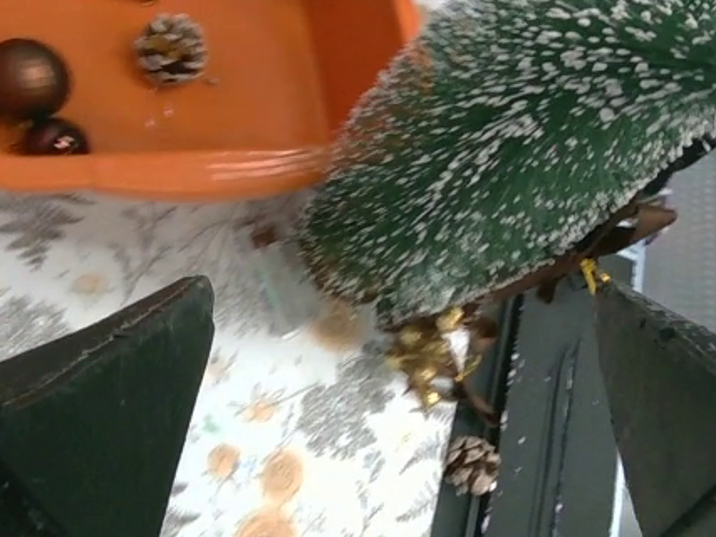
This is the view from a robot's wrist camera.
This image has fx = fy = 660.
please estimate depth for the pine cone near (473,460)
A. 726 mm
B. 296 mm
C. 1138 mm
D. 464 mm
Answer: D
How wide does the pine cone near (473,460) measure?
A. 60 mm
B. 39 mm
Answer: B
